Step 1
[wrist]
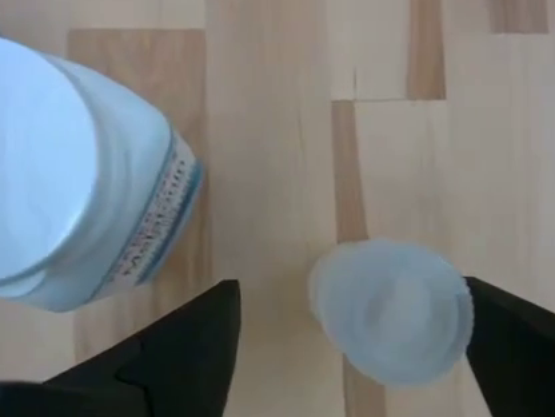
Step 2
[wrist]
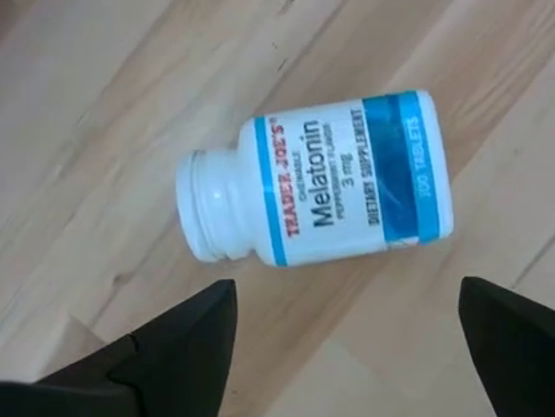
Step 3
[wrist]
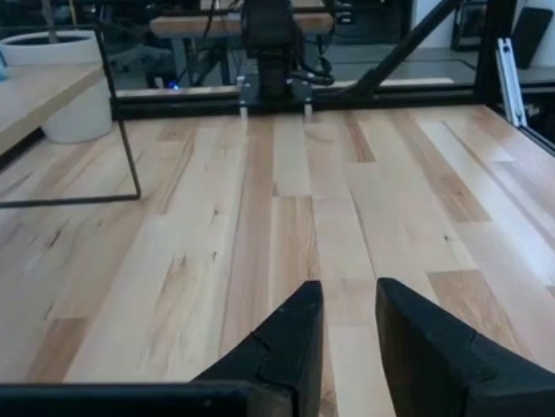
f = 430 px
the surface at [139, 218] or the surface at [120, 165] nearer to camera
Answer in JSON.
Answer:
{"value": "surface at [139, 218]"}
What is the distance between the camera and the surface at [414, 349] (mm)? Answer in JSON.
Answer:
{"value_mm": 74}
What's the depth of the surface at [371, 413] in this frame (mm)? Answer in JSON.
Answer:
{"value_mm": 250}
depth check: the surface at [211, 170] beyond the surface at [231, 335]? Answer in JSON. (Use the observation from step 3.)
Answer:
{"value": true}
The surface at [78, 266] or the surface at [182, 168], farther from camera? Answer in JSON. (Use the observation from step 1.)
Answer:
{"value": "surface at [182, 168]"}
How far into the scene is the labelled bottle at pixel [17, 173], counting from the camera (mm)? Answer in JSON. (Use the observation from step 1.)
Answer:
{"value_mm": 68}
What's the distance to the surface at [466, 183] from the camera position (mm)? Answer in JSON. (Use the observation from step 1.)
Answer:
{"value_mm": 156}
